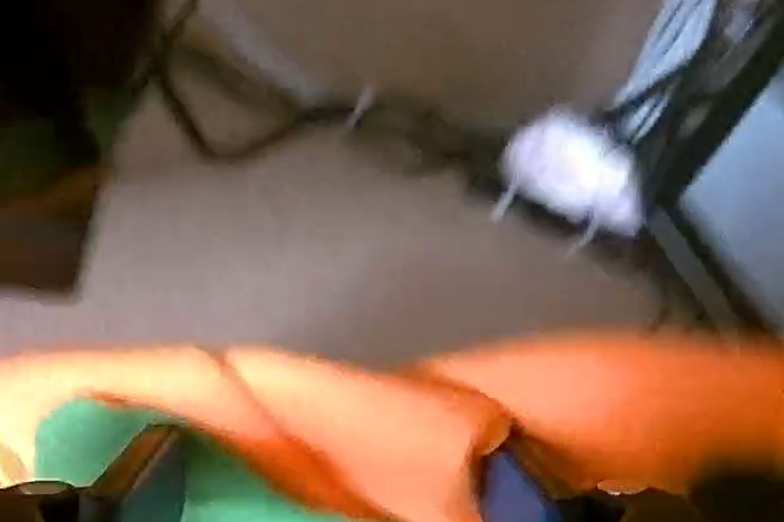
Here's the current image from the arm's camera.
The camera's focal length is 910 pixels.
Operator: Suppose the white plug gets nudged to the left in the picture; would it end up more centred?
Robot: yes
Operator: If you swept your gaze across the photo from one side edge to the other, which edge, left or right, should you start from to reach the white plug as early as possible?
Robot: right
